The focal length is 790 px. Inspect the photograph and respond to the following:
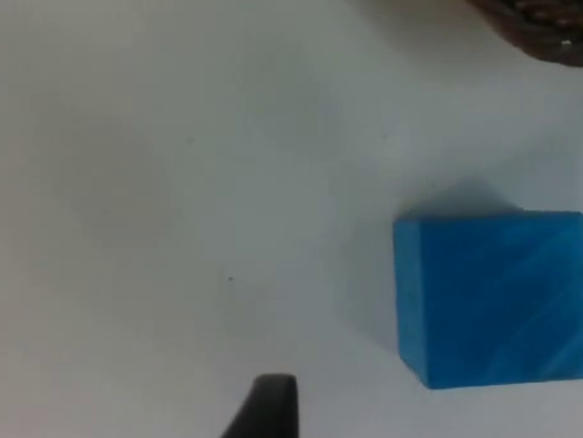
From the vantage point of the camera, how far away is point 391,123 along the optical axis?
0.901 ft

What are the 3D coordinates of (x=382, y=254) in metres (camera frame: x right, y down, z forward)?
(0.032, 0.012, 0.274)

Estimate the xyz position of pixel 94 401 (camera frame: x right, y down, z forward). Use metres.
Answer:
(-0.066, 0.062, 0.272)

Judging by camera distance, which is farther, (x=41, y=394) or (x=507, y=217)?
(x=41, y=394)

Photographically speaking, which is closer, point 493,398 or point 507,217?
point 507,217

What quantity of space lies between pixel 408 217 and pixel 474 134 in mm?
37

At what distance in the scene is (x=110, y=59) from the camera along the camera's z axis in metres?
0.273

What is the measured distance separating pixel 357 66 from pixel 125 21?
3.18 inches

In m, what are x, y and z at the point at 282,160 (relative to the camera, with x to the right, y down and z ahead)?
(-0.003, -0.020, 0.274)

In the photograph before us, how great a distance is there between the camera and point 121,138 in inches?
10.73

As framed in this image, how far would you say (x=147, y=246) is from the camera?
0.272m

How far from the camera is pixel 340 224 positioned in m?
0.274

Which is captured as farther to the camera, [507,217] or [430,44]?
[430,44]

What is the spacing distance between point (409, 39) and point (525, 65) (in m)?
0.042

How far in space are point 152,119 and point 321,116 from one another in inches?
2.28

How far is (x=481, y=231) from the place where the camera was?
22.6 centimetres

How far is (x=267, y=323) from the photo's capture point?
10.76 inches

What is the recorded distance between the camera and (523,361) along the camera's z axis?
0.740 feet

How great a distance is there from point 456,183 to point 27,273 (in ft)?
0.491

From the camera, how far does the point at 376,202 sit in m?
0.274

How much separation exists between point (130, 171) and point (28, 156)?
1.34 inches
